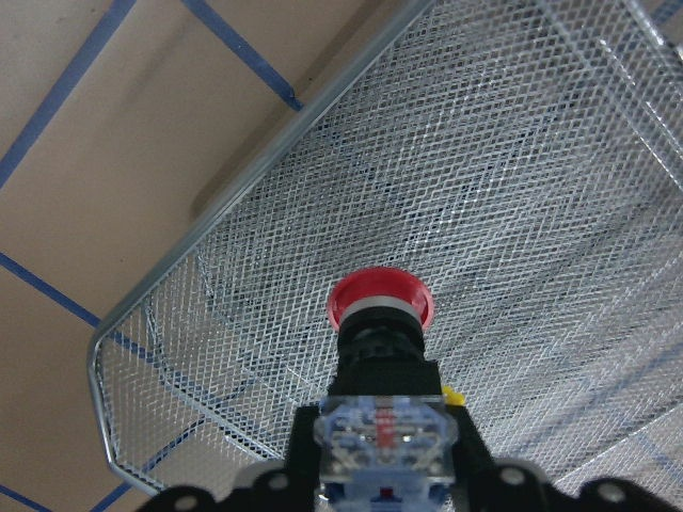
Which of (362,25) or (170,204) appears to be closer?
(362,25)

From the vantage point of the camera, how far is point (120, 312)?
20.4cm

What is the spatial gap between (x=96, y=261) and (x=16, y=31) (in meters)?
0.158

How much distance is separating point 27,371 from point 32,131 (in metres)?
0.211

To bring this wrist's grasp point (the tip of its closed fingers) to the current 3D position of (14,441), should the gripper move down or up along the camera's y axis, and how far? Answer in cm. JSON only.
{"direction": "down", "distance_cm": 11.2}

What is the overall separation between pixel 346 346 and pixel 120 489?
42.4 centimetres

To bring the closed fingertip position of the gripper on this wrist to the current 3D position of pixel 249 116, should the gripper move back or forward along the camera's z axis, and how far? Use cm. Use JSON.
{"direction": "forward", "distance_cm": 16.1}

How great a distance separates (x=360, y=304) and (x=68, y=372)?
342mm

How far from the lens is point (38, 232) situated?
358 mm

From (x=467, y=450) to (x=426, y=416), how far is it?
1.4 centimetres

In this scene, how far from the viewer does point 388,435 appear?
0.431 feet

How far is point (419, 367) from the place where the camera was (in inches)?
5.93

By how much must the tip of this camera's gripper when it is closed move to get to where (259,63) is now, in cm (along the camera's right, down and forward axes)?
(-6.4, -17.7, 14.7)

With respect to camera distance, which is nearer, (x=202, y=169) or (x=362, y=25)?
(x=362, y=25)

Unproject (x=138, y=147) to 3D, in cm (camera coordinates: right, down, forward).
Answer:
(-13.7, -7.2, 33.0)

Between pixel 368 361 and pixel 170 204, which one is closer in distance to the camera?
pixel 368 361

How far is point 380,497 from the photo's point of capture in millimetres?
127

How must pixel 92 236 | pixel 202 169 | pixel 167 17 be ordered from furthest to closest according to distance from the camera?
pixel 92 236 > pixel 202 169 > pixel 167 17

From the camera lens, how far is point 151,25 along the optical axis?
296 millimetres

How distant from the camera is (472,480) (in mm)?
117

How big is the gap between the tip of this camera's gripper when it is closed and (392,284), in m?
0.061

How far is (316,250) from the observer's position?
1.046 ft

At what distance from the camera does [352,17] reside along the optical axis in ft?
0.968

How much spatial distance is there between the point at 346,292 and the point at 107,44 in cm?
22.8

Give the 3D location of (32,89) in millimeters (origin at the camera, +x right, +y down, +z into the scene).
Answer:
(-197, -106, 312)

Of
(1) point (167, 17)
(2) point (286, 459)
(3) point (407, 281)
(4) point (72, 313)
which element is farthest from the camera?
(4) point (72, 313)

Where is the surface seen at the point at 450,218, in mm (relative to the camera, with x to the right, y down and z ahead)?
(61, -22, 284)
